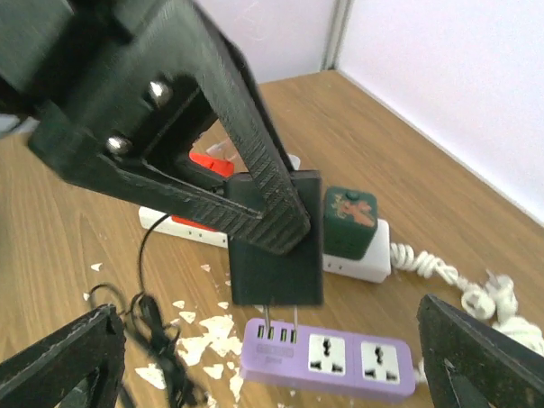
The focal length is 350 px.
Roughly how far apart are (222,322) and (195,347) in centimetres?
3.6

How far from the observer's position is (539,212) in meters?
0.534

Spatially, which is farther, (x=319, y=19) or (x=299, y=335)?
(x=319, y=19)

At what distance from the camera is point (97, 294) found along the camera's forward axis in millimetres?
370

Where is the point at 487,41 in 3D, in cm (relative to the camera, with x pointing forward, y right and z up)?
(52.1, 32.3, 24.2)

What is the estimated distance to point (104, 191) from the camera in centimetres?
11.0

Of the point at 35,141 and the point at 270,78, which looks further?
the point at 270,78

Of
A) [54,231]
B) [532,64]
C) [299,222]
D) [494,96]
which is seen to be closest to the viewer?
[299,222]

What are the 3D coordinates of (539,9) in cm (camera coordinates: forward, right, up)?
(45.6, 35.0, 25.4)

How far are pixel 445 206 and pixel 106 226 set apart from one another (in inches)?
18.43

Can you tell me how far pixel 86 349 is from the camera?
7.4 centimetres

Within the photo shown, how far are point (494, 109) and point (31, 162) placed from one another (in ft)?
2.280

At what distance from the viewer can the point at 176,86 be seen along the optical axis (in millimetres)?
104

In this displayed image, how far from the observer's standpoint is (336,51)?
0.795 m

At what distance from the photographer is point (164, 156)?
6.05 inches

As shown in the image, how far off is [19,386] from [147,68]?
7.9 cm

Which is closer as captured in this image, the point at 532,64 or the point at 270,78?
the point at 532,64

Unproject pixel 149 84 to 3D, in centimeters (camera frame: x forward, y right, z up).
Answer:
(10.0, -3.5, 3.4)

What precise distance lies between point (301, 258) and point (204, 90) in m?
0.064

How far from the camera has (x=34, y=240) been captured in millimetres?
406

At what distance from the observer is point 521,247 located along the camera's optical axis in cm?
48.1

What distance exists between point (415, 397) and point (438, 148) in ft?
1.422

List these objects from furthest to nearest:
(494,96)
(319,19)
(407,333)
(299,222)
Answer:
(319,19)
(494,96)
(407,333)
(299,222)
